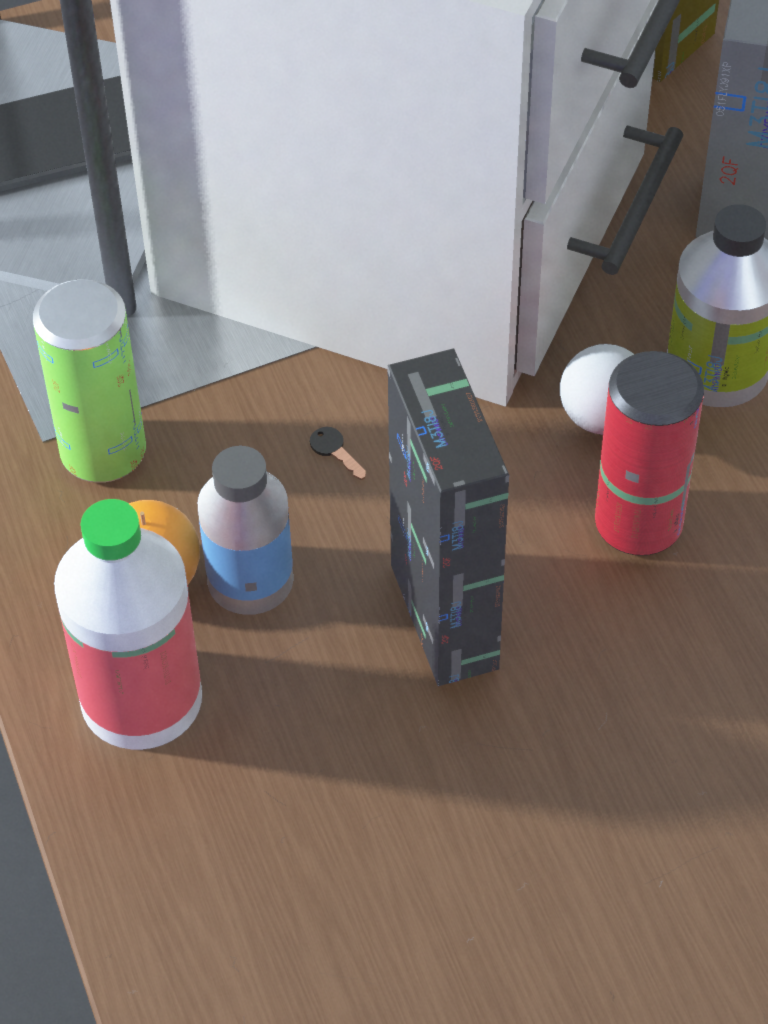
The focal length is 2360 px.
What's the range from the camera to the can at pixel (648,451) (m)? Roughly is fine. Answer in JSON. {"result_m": 1.3}
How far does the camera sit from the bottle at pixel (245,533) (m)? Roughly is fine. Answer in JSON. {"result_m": 1.3}
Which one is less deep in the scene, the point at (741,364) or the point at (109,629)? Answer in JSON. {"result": "point at (109,629)"}
